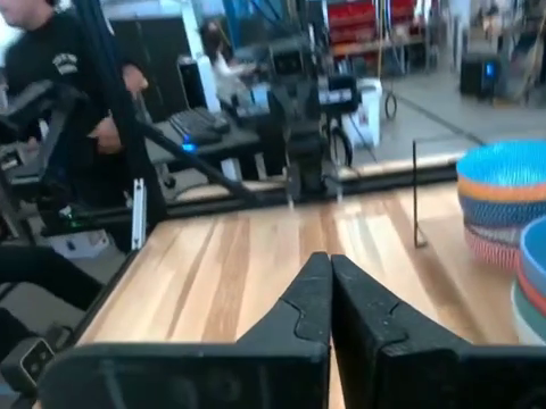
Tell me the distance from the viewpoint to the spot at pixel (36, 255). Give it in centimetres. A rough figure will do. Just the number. 153
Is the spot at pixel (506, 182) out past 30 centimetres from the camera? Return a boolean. true
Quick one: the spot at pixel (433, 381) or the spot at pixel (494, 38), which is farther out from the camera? spot at pixel (494, 38)
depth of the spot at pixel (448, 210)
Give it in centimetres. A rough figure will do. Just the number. 69
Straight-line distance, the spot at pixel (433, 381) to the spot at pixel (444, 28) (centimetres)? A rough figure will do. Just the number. 572
